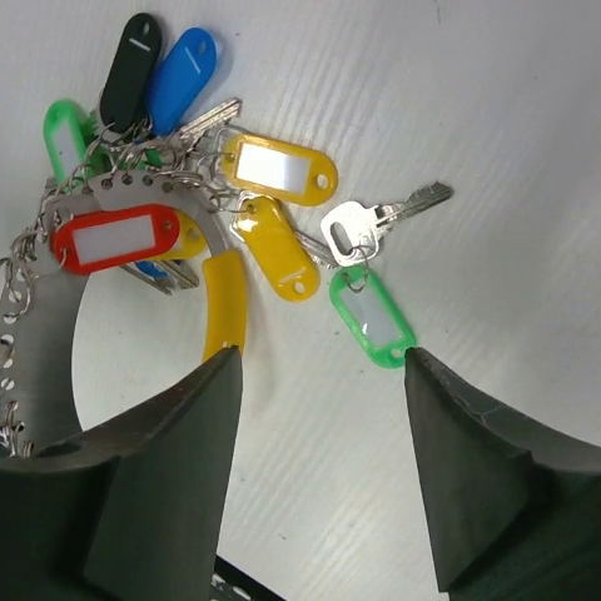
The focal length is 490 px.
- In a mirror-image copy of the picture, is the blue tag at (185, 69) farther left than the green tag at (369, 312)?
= no
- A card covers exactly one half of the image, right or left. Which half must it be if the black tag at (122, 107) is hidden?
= left
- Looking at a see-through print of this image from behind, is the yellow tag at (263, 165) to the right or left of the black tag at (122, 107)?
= left
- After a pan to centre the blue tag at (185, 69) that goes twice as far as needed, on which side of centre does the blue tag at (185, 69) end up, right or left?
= right
